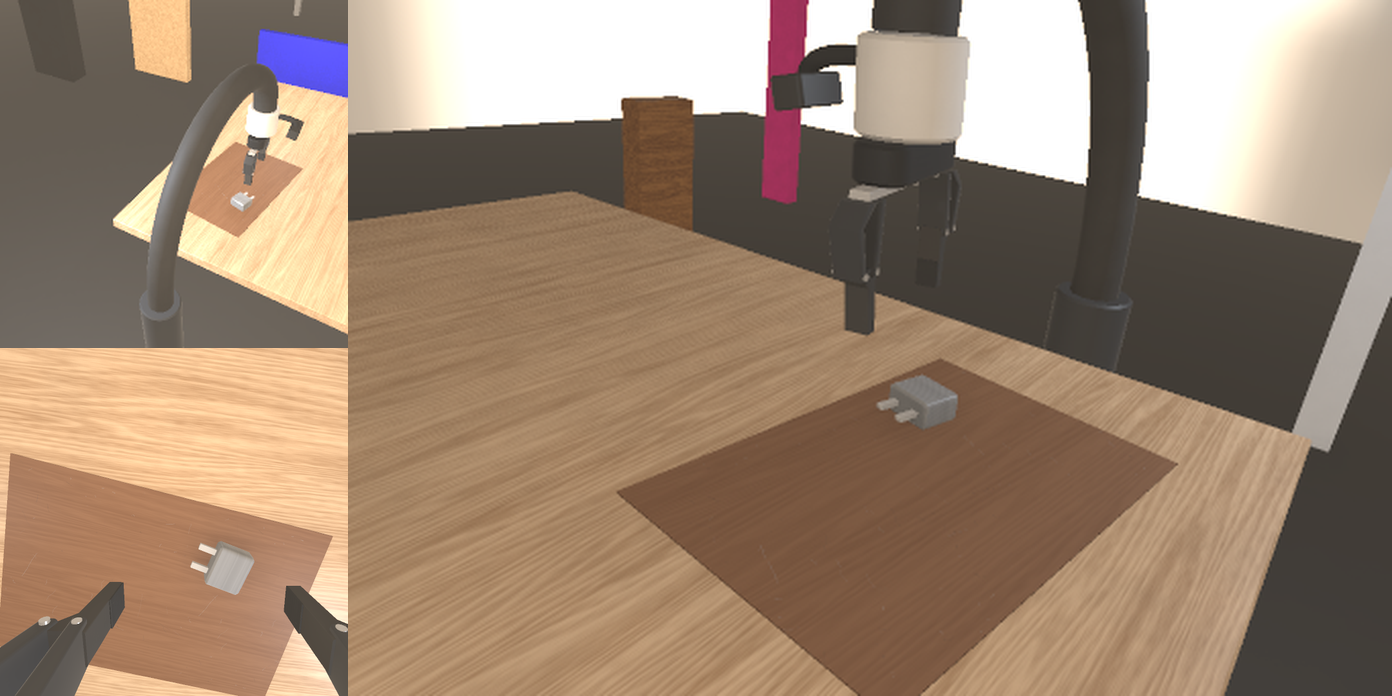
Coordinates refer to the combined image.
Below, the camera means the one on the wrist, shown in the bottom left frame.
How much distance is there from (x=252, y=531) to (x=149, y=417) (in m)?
0.157

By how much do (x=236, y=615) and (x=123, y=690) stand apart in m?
0.184

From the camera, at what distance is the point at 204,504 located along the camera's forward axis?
0.229 m

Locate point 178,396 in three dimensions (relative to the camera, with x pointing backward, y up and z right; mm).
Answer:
(-209, 120, 4)

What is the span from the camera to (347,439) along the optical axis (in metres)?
0.205

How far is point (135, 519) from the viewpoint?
23.9 cm

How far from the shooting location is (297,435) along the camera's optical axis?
208 mm

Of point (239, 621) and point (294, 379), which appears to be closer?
point (294, 379)

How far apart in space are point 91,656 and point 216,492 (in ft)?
0.571

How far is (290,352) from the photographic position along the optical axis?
193 millimetres

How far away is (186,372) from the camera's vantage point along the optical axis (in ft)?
0.668

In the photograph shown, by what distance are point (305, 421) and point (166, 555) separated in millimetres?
196

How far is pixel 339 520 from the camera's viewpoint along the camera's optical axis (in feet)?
0.732

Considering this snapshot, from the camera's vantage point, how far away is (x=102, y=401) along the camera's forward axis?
0.708ft

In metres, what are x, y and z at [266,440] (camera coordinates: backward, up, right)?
(-0.211, 0.082, 0.092)
